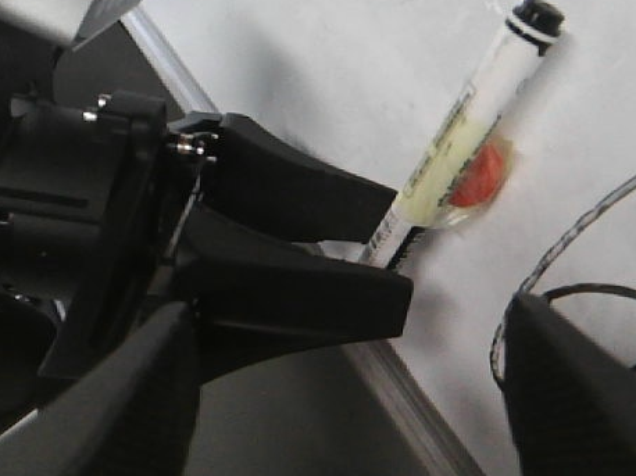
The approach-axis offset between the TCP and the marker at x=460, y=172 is four inches.
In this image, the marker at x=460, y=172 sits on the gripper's right.
